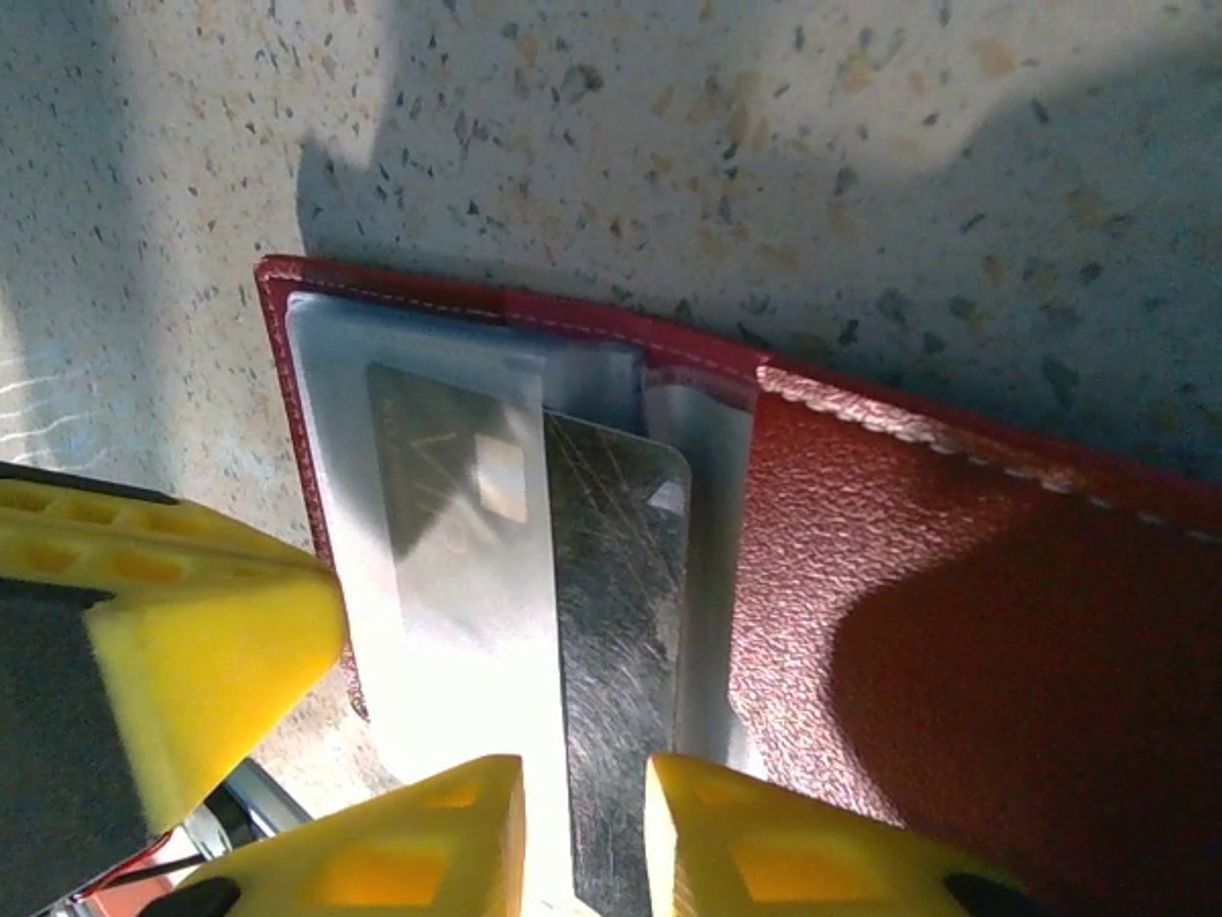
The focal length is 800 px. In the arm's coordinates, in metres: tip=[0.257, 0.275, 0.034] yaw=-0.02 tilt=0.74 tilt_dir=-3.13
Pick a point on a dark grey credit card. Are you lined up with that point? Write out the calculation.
Dark grey credit card: pixel (622, 591)
Spot straight below the gripper: (660, 727)
Gap right in the picture ≈ -0.006 m
Gap up in the picture ≈ 0.019 m
Picture right, in the arm's axes = (cos(yaw), sin(yaw)) = (cos(-0.02), sin(-0.02)) = (1.000, -0.020)
Picture up, in the arm's axes = (-sin(yaw), cos(yaw)) = (0.020, 1.000)
Move = gap right × picture right + gap up × picture up = -0.006 × (1.000, -0.020) + 0.019 × (0.020, 1.000) = (-0.006, 0.019) m
Goal = tip + move = (0.257, 0.275) + (-0.006, 0.019) = (0.251, 0.294) m
Length of the move = √((-0.006)² + 0.019²) = 0.01992 m
Lined up (within 0.02 m)? 0.01992 < 0.02, so yes
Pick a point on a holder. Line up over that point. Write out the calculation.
Holder: pixel (897, 571)
Spot straight below the gripper: (660, 727)
Gap right in the picture ≈ 0.024 m
Gap up in the picture ≈ 0.033 m
Picture right, in the arm's axes = (cos(yaw), sin(yaw)) = (cos(-0.02), sin(-0.02)) = (1.000, -0.020)
Picture up, in the arm's axes = (-sin(yaw), cos(yaw)) = (0.020, 1.000)
Move = gap right × picture right + gap up × picture up = 0.024 × (1.000, -0.020) + 0.033 × (0.020, 1.000) = (0.025, 0.033) m
Goal = tip + move = (0.257, 0.275) + (0.025, 0.033) = (0.282, 0.308) m
Length of the move = √(0.025² + 0.033²) = 0.041 m
Lined up before moving (within 0.02 m)? 0.041 ≥ 0.02, so no
